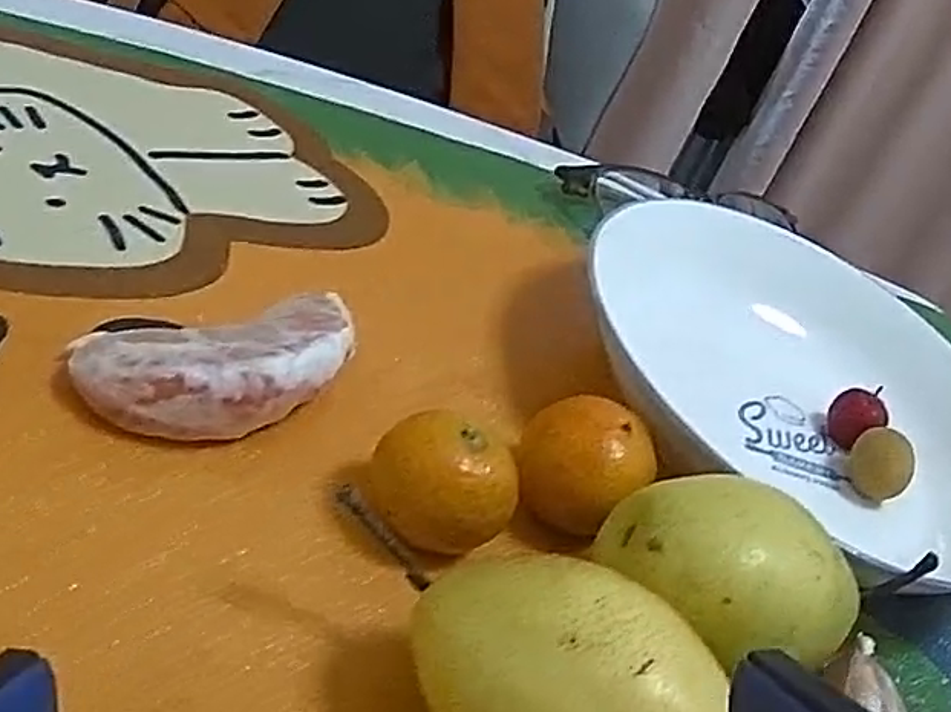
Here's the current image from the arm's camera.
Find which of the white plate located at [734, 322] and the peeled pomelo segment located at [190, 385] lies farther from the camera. The white plate.
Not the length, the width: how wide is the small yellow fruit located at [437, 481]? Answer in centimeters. About 4.0 cm.
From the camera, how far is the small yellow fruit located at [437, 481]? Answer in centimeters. About 29.5 cm.
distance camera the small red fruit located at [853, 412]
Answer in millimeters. About 416 mm.
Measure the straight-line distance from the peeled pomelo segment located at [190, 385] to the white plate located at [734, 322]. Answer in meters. About 0.246 m.
